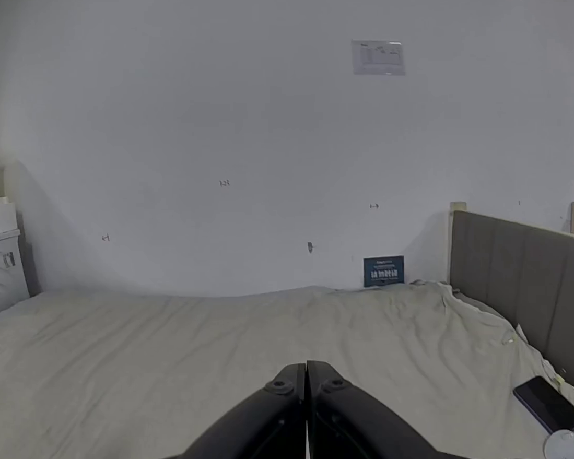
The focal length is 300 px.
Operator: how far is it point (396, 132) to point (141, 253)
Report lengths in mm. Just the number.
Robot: 1246
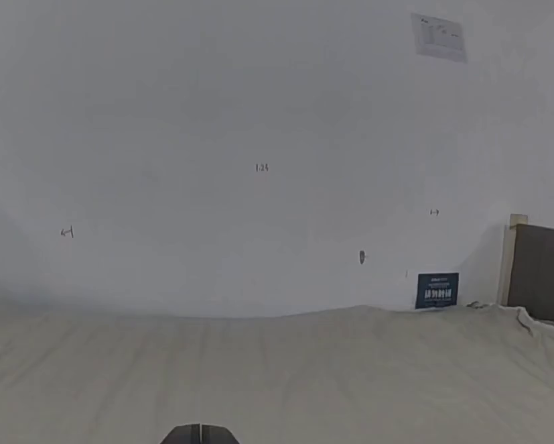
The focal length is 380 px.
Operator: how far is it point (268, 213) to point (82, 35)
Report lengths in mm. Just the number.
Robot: 873
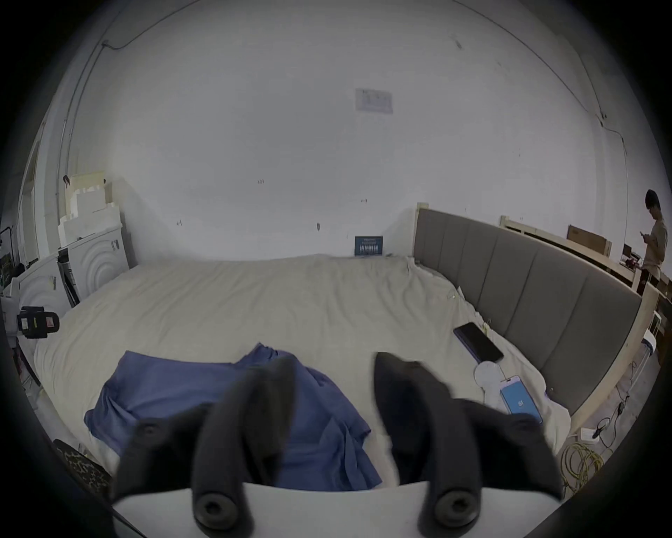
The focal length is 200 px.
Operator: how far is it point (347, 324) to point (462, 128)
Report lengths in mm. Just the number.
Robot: 1452
